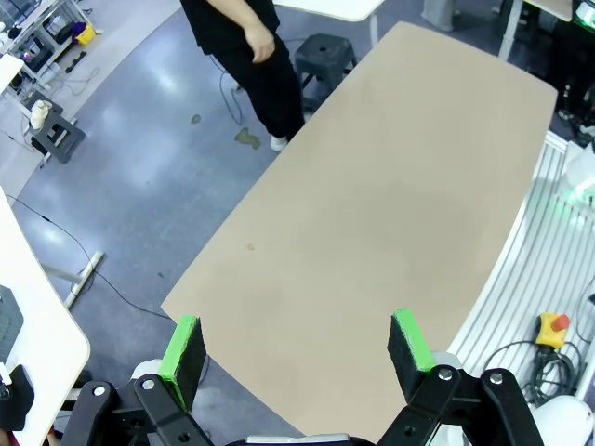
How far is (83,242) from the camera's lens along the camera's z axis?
209.4 centimetres

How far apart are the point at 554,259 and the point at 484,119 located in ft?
1.439

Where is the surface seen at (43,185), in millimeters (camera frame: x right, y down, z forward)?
(-2339, -404, 2493)

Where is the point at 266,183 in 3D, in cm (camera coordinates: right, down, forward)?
(-7.5, -11.6, 85.2)

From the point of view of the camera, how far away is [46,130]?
2.195 m

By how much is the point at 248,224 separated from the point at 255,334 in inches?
10.43

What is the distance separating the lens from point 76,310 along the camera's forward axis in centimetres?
190.4

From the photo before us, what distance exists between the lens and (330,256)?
0.746 metres

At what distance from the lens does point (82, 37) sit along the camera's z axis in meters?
3.344

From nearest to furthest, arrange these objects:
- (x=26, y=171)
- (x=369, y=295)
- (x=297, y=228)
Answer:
(x=369, y=295), (x=297, y=228), (x=26, y=171)

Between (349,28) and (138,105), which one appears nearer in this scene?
(349,28)

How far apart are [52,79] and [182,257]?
3692 mm

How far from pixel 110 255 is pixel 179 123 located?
1.059 meters

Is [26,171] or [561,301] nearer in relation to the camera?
[561,301]

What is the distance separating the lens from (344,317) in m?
0.691

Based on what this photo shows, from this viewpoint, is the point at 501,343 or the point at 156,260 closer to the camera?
the point at 501,343

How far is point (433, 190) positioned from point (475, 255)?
185 millimetres

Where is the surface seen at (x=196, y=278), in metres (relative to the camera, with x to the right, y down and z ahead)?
(-0.242, 0.120, 0.795)

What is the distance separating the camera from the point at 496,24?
6.790ft

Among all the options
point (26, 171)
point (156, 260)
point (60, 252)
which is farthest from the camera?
point (26, 171)

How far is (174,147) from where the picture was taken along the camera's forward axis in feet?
7.201

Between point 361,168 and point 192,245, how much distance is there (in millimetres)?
1316

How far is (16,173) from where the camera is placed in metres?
2.741
